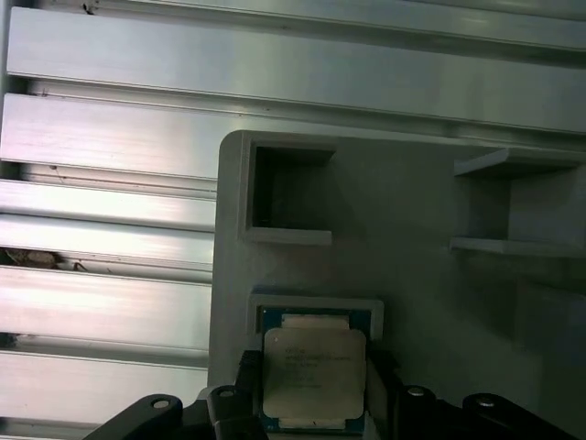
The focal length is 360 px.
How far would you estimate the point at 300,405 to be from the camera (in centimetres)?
15.0

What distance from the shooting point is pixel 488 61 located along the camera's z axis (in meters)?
0.170

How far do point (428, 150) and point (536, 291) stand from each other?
7.8cm

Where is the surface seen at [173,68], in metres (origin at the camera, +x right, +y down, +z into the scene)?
(-0.054, -0.072, 0.166)

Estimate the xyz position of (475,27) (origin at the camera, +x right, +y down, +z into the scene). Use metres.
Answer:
(0.087, -0.094, 0.170)

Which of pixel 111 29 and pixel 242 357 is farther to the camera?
pixel 111 29

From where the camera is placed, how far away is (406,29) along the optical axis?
170 mm

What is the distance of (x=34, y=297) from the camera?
16.7 centimetres

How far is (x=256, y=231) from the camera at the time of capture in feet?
0.408

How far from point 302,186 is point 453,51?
98mm

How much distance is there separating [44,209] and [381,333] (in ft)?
0.533

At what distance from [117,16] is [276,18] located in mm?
74

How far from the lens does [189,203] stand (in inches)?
6.61

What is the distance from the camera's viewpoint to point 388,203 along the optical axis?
163mm

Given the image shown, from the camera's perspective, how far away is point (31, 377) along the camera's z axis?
16.8cm

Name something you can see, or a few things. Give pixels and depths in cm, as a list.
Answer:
- cpu [313,371]: 14.9 cm
- grey holder block [412,303]: 16.5 cm

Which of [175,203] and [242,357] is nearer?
[242,357]
